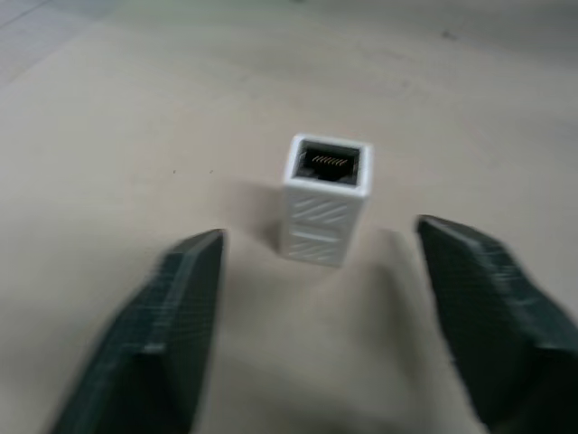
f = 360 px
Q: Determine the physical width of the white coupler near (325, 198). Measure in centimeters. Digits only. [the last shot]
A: 1.9
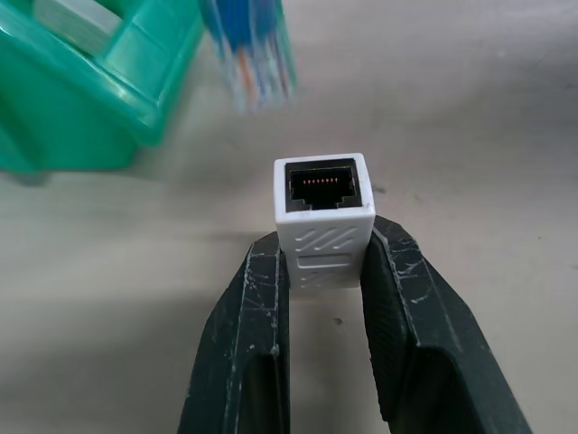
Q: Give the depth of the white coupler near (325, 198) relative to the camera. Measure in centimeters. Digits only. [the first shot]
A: 8.4
